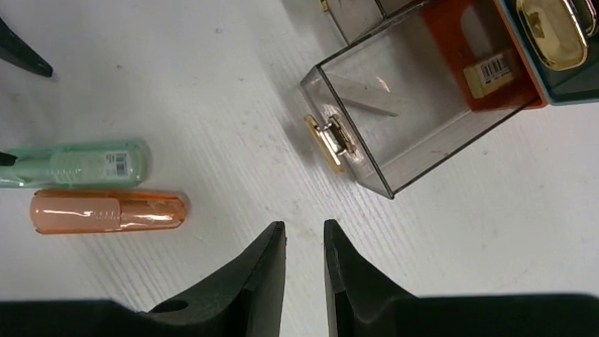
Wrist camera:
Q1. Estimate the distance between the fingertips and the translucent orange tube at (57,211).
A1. Close to 16.5 centimetres.

